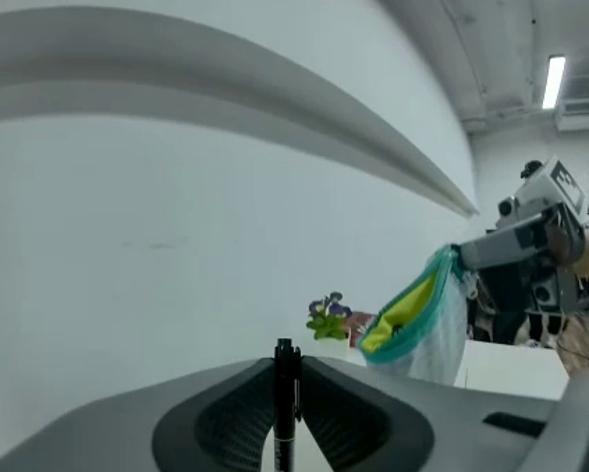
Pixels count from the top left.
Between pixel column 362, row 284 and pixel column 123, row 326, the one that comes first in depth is pixel column 123, row 326.
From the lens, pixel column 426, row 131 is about 1148 mm away.
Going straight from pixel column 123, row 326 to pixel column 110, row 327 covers 26 mm.
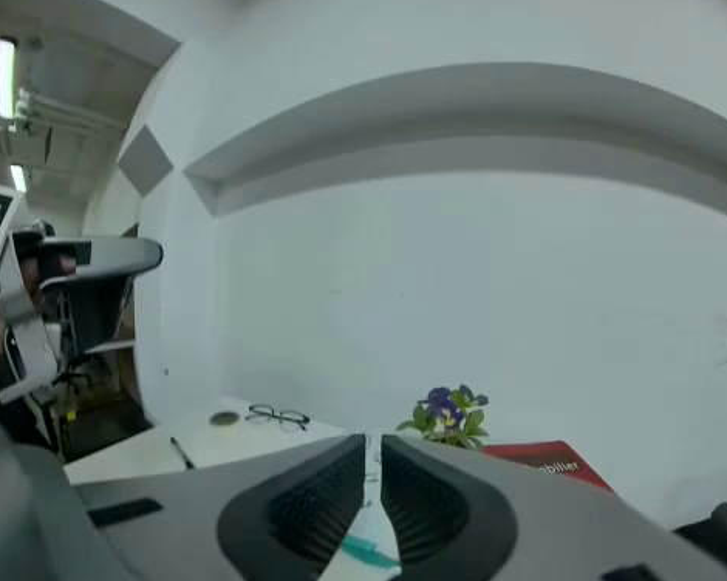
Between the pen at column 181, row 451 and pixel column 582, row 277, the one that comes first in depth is the pen at column 181, row 451.
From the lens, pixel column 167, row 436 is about 320 mm away.
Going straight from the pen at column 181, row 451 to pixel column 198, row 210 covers 829 mm.
